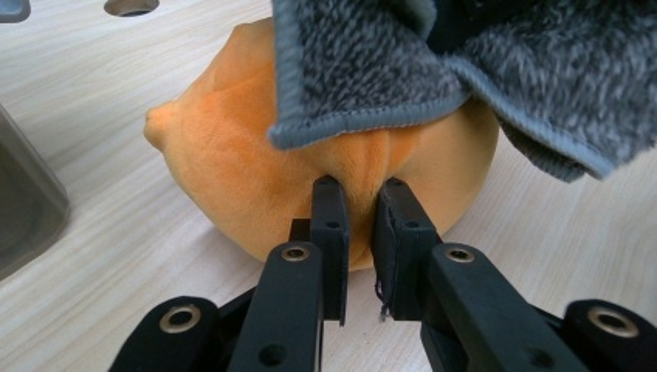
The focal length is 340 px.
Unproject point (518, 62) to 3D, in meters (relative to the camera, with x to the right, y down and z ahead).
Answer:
(0.053, -0.034, 0.093)

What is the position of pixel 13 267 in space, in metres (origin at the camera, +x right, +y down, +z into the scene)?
(-0.152, 0.039, 0.161)

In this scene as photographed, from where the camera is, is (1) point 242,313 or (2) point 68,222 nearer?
(1) point 242,313

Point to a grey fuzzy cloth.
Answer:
[364, 70]

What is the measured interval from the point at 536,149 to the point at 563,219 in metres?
0.14

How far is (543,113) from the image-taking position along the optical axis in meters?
0.09

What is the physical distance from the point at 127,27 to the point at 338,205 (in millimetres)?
320

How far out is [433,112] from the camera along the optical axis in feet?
0.33

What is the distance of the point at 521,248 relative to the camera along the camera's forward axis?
19.1 centimetres

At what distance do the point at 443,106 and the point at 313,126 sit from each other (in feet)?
0.14

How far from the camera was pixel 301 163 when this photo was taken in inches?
4.19

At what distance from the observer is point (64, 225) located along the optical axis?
0.580 ft

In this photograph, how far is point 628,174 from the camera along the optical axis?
23.5 cm

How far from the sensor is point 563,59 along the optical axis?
0.09 metres

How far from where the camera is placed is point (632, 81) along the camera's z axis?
8.5 cm

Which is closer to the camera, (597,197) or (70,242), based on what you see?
(70,242)

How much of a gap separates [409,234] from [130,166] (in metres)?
0.19

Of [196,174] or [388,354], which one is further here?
[388,354]

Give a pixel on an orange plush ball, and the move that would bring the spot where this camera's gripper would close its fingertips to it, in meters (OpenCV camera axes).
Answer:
[234, 155], offset (-0.041, -0.018, -0.002)
